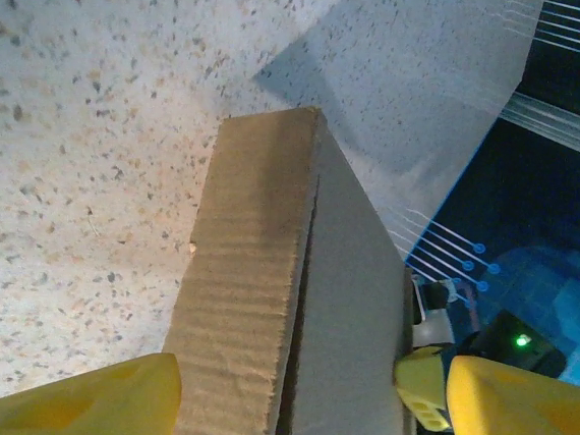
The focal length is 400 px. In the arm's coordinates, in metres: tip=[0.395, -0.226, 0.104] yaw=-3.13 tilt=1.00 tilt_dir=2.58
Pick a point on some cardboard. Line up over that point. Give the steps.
Cardboard: at (290, 330)
Where the gripper would land: (87, 197)
Error right in the image ~ 0.009 m
Error up in the image ~ -0.014 m
Image right, in the arm's axes = (cos(yaw), sin(yaw)) = (cos(-3.13), sin(-3.13)) = (-1.000, -0.012)
Image up, in the arm's axes = (-sin(yaw), cos(yaw)) = (0.012, -1.000)
Move = error right * image right + error up * image up = 0.009 * (-1.000, -0.012) + (-0.014) * (0.012, -1.000) = (-0.009, 0.014) m
New position = tip + move = (0.395, -0.226) + (-0.009, 0.014) = (0.386, -0.212) m
Distance to move = sqrt((-0.009)**2 + 0.014**2) = 0.017 m
Lined up already (within 0.02 m)? 0.017 < 0.02, so yes
